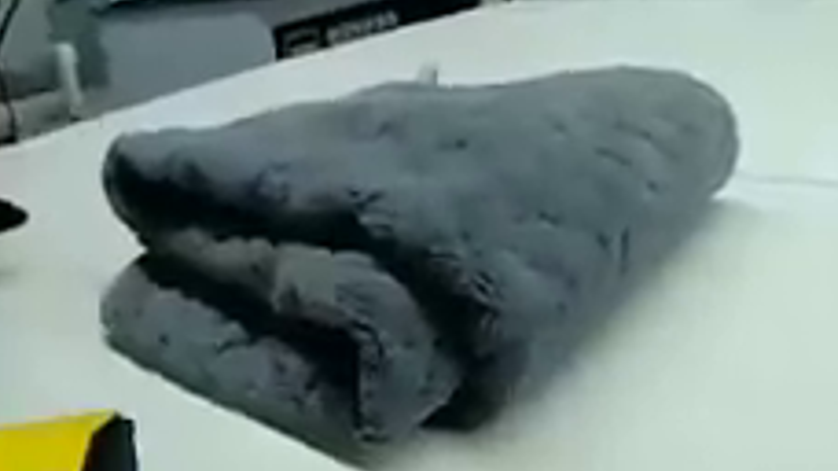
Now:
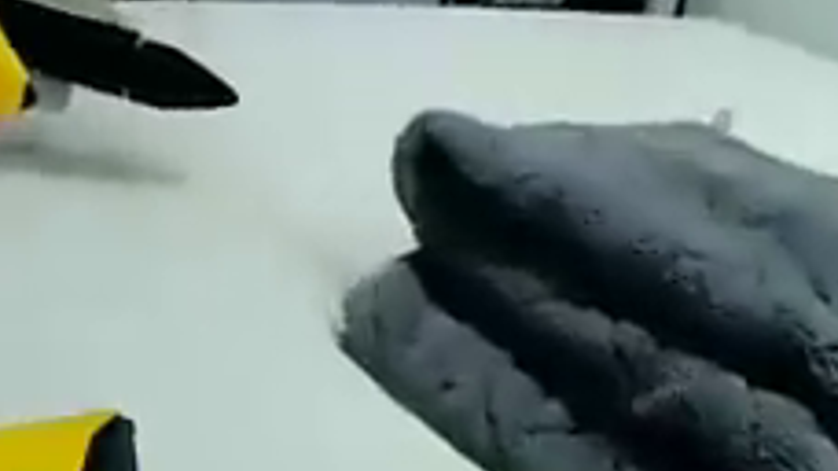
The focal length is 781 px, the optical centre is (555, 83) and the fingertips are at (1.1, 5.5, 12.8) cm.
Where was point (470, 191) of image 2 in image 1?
[152, 187]
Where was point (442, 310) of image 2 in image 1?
[160, 286]
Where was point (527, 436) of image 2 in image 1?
[218, 356]
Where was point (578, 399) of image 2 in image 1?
[247, 315]
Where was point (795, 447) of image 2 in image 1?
[355, 285]
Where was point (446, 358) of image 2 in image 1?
[158, 319]
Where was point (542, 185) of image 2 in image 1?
[183, 159]
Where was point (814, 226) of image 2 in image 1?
[424, 117]
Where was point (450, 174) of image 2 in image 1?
[138, 181]
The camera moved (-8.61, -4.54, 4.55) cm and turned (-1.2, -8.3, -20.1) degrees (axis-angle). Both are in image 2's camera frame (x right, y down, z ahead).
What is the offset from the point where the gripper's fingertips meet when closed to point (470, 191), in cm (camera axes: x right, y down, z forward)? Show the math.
Match in image 1: (152, 187)
Lens distortion: too large to triangulate
Depth ≈ 22.4 cm
Right of the camera = (x − centre x) × depth / focal length = (470 − 555) × 22.4 / 781 = -2.4 cm
Down from the camera = (y − centre y) × depth / focal length = (191 − 83) × 22.4 / 781 = 3.1 cm
From the fingertips = (right, down, depth) − fingertips = (-2.4, 3.1, 22.4) − (1.1, 5.5, 12.8) = (-3.5, -2.4, 9.6) cm
Between the fingers? no
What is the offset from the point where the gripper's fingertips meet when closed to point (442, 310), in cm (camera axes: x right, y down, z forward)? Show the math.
Match in image 1: (160, 286)
Lens distortion: too large to triangulate
Depth ≈ 22.0 cm
Right of the camera ≈ -3.3 cm
Down from the camera ≈ 6.7 cm
From the fingertips = (right, down, depth) − fingertips = (-3.3, 6.7, 22.0) − (1.1, 5.5, 12.8) = (-4.4, 1.2, 9.2) cm
Between the fingers? no
